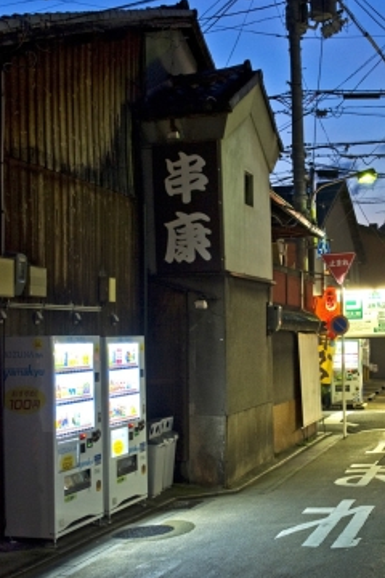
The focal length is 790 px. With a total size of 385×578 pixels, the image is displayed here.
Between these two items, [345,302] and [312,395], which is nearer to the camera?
[312,395]

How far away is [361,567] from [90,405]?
4.22m

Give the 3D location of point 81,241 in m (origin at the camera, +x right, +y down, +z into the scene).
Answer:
(-1.66, -0.70, 11.95)

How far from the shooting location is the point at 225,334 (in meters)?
13.5

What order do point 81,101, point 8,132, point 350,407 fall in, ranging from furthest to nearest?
point 350,407, point 81,101, point 8,132

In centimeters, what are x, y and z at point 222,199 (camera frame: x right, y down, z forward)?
(52, -153, 1363)

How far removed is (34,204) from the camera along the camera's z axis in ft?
35.4

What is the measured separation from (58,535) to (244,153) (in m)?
8.44

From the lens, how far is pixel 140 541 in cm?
976

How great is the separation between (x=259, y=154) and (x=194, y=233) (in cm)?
349

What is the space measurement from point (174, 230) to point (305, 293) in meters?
9.54

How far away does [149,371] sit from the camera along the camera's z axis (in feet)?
45.7

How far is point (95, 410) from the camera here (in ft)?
34.6

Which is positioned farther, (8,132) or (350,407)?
(350,407)

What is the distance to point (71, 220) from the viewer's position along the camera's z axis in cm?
1172

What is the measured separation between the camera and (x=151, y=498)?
1238cm

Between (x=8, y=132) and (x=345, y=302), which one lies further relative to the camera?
(x=345, y=302)

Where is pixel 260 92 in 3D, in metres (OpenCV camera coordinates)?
(1.34, -3.83, 15.49)

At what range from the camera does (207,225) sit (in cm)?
1363

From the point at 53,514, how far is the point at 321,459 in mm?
8558

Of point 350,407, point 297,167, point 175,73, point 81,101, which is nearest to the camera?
point 81,101

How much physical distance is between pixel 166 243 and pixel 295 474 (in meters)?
5.09

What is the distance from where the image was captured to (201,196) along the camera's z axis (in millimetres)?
13667
